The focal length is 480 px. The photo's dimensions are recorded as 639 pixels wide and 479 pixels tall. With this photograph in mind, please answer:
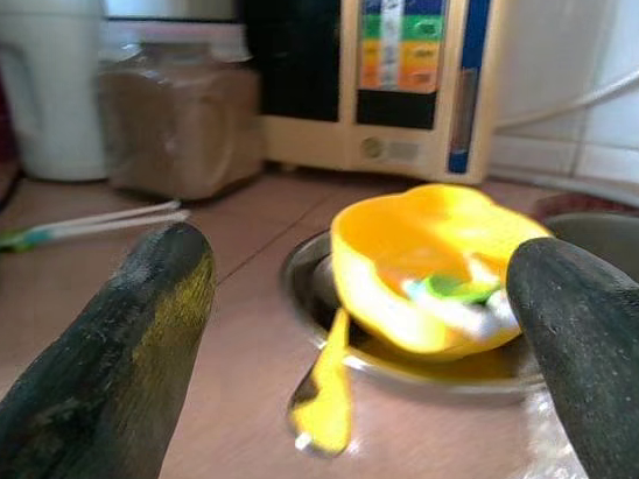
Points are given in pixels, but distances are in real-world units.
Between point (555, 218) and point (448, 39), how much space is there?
0.634 feet

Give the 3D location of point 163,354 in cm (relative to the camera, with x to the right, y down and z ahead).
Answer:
(-2.5, 1.8, 7.5)

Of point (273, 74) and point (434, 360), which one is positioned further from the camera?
point (273, 74)

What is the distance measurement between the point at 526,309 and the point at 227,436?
0.141 metres

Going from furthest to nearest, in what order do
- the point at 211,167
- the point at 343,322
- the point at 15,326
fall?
1. the point at 211,167
2. the point at 15,326
3. the point at 343,322

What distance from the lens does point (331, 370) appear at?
0.558 ft

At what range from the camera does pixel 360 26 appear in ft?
1.279

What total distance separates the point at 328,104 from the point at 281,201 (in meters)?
0.098

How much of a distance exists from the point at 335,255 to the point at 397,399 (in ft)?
0.231

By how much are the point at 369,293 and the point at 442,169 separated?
25.0 centimetres

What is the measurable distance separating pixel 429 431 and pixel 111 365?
0.158 metres

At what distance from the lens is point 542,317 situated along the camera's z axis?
85 mm

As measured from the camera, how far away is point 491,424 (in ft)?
0.632

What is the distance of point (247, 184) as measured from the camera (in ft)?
1.496

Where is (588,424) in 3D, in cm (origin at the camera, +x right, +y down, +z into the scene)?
(4.1, 2.9, 7.1)

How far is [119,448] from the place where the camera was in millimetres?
63

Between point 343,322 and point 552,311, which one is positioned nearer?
point 552,311

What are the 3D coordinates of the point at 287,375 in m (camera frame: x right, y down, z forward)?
(-0.015, 0.064, 0.221)

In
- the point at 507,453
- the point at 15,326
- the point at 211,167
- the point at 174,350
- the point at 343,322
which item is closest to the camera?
the point at 174,350

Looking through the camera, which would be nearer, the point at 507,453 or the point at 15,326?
the point at 507,453

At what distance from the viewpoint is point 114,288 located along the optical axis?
2.97 inches

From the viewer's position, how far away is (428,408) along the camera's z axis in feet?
0.660

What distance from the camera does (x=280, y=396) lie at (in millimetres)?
209
